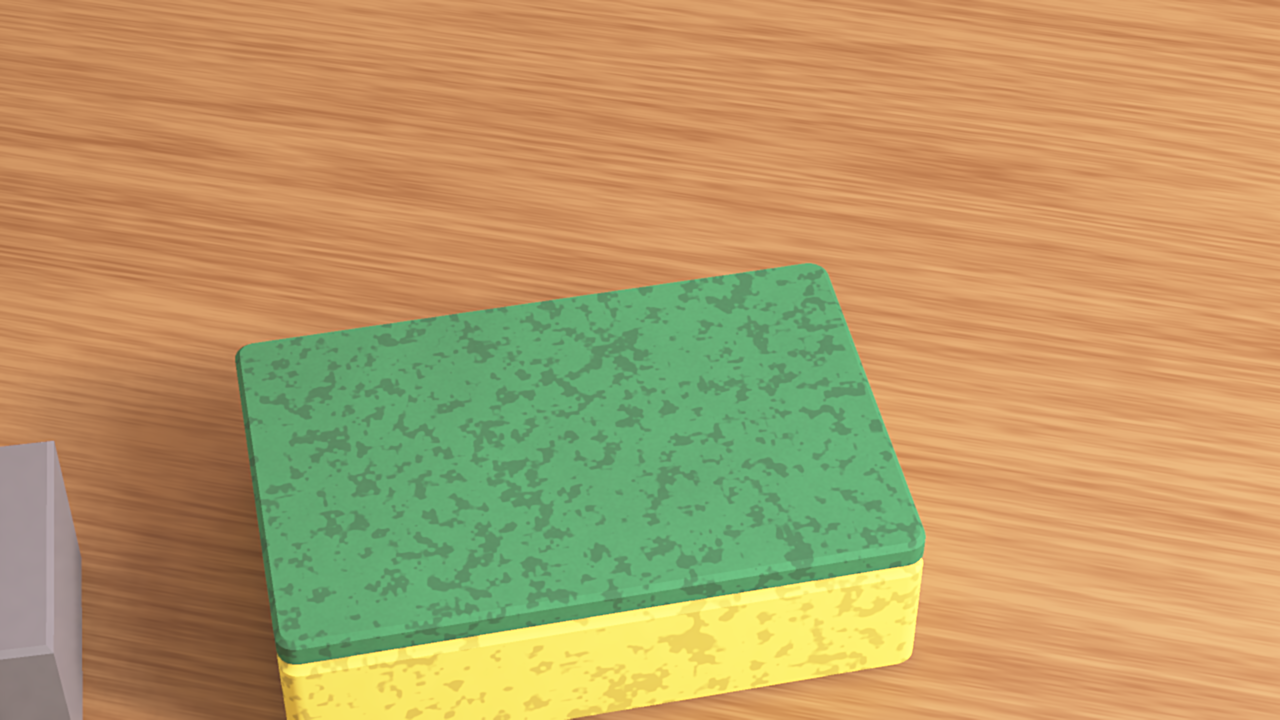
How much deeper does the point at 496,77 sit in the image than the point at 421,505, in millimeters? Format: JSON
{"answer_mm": 133}
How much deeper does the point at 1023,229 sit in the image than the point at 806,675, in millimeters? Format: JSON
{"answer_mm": 86}
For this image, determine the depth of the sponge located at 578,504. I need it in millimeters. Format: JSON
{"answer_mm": 447}
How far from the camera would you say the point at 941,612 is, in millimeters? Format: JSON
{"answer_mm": 474}
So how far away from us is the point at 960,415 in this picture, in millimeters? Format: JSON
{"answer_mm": 509}
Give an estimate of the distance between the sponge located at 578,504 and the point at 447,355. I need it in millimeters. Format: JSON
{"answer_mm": 43}
